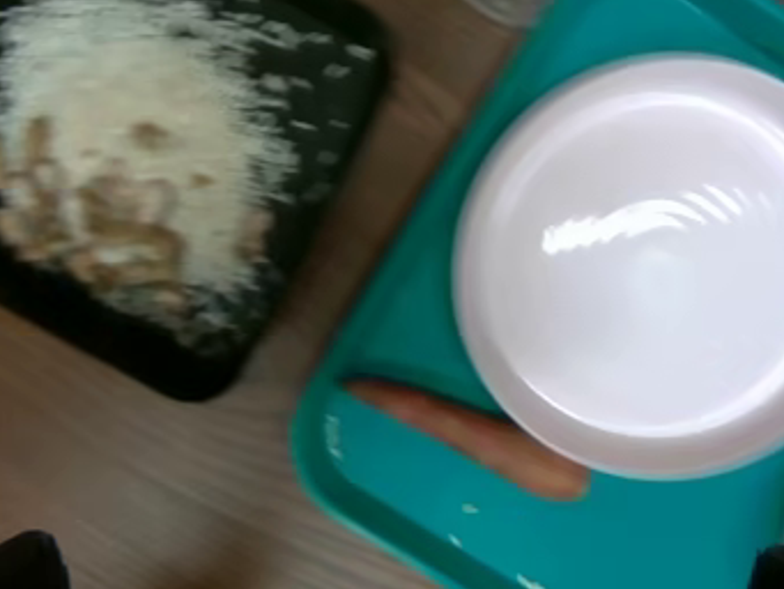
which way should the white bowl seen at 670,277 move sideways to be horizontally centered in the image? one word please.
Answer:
Left.
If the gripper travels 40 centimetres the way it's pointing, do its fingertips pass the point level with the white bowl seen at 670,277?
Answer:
Yes.
